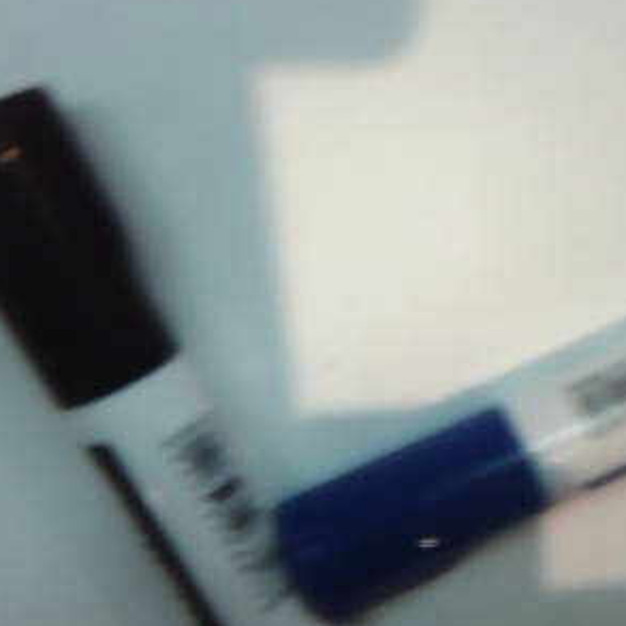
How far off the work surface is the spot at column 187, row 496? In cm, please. It's 1.8 cm up.
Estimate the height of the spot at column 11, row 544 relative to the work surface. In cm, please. Its height is 0.0 cm.
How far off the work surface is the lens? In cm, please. It's 12.2 cm up.
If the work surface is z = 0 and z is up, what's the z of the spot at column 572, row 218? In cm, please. It's 0.0 cm up.
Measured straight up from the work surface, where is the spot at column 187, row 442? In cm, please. Its height is 1.6 cm.
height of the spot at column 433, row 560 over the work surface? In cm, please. It's 1.6 cm up.
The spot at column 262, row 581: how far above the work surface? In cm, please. It's 1.7 cm up.
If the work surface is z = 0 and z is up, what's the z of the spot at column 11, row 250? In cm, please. Its height is 1.6 cm.
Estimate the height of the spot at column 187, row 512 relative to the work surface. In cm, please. Its height is 1.8 cm.
